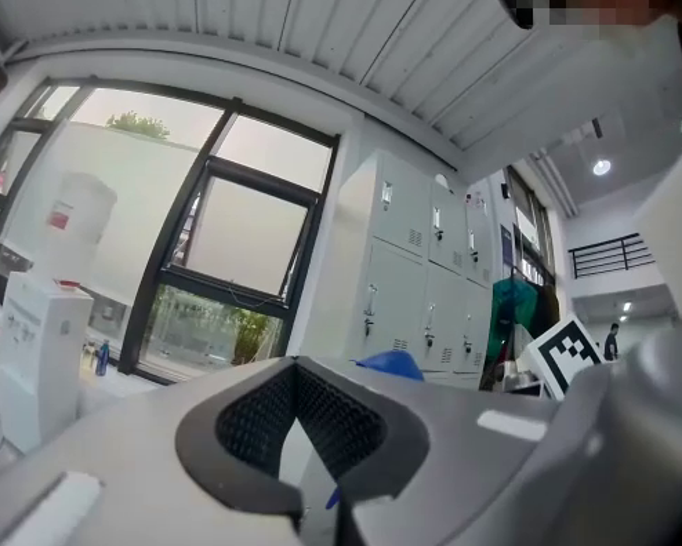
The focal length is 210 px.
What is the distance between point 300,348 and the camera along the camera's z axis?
1.056 m

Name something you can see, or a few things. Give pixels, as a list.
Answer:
- window [240,240]

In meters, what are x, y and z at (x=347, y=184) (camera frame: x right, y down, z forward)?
(0.048, -0.516, 1.161)

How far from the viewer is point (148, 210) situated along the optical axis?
0.989 m

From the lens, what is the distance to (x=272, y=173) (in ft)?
4.772

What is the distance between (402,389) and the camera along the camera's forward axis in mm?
79

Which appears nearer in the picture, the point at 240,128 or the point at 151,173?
the point at 151,173

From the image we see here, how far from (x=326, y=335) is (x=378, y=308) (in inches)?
9.45

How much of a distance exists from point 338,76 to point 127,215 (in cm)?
197.1

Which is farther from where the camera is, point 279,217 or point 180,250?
point 279,217

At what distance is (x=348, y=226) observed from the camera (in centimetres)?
96.7

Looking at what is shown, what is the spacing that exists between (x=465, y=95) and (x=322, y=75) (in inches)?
47.89

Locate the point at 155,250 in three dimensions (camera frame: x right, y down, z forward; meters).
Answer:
(-1.081, -0.123, 0.924)

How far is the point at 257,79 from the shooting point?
1.127m

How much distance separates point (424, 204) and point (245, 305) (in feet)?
3.739

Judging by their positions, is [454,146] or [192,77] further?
[454,146]

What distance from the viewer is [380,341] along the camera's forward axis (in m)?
0.746

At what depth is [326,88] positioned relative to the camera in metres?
1.319
